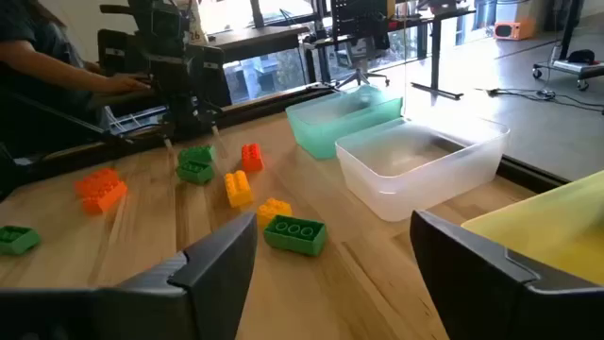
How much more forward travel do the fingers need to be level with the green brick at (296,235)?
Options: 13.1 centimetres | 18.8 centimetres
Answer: 18.8 centimetres
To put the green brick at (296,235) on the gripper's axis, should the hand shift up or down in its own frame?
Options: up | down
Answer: down
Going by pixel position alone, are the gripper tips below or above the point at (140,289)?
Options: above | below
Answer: above
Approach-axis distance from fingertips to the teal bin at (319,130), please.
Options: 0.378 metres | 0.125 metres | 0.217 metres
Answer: 0.378 metres
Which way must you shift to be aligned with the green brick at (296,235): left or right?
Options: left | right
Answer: left
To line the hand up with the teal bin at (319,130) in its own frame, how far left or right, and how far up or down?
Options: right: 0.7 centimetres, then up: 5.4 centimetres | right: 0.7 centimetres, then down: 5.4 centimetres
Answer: right: 0.7 centimetres, then down: 5.4 centimetres
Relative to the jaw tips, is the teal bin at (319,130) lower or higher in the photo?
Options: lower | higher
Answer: higher
